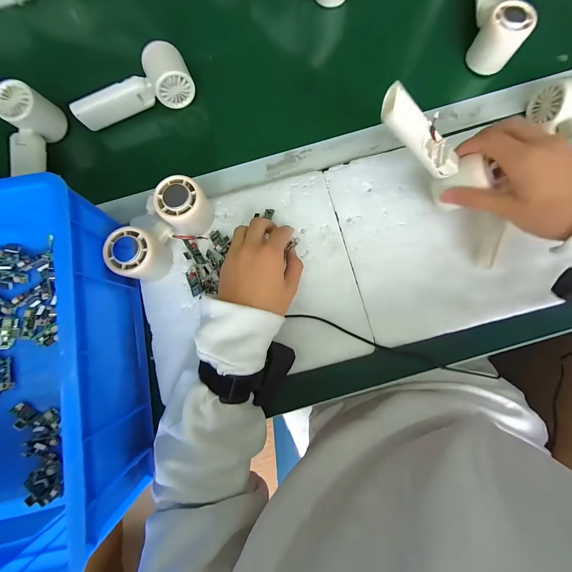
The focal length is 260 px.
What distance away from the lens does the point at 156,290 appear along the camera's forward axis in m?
0.34

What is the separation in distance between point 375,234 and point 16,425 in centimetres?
48.8

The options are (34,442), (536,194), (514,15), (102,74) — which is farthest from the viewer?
(102,74)

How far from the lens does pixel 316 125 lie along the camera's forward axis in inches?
30.20

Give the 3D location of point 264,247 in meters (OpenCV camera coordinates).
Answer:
(-0.022, -0.039, 0.261)

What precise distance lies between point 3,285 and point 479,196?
568mm

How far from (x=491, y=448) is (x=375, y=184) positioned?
0.32 m

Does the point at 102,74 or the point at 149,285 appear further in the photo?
the point at 102,74

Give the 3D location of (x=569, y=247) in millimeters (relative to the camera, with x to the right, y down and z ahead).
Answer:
(241, -32, 219)

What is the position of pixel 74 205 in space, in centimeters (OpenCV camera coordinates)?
(-20.7, -7.9, 25.2)

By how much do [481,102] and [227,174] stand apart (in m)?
0.38

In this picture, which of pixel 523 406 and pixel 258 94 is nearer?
pixel 523 406

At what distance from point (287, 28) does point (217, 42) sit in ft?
0.58

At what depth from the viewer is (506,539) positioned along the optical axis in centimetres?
17.5

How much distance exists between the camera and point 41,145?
35.6cm

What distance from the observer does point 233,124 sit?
65.7cm

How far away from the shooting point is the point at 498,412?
14.88 inches

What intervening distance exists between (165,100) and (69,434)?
41.2cm

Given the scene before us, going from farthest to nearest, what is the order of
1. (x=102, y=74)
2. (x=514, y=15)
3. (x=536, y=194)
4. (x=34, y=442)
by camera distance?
(x=102, y=74)
(x=514, y=15)
(x=34, y=442)
(x=536, y=194)

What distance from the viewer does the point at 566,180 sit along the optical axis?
21.2 centimetres

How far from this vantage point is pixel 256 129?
701 mm

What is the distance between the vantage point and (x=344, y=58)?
686 millimetres
